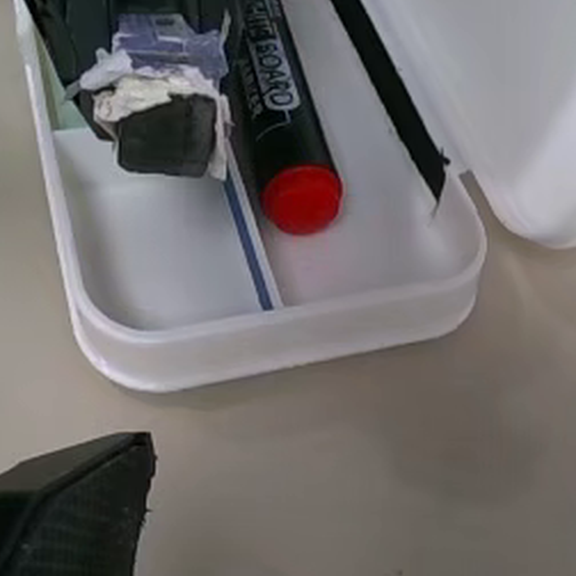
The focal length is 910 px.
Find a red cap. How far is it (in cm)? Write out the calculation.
Pixel: (302, 195)
Opposite edges: (261, 200), (341, 200)
Apparent size = 341 - 261 = 80 px
True size ~ 1.8 cm
Distance from the camera = focal length * true size / apparent size = 910 * 1.8 / 80 = 20.5 cm
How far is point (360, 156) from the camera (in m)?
0.225
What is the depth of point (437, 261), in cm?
20.7
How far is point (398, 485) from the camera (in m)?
0.176
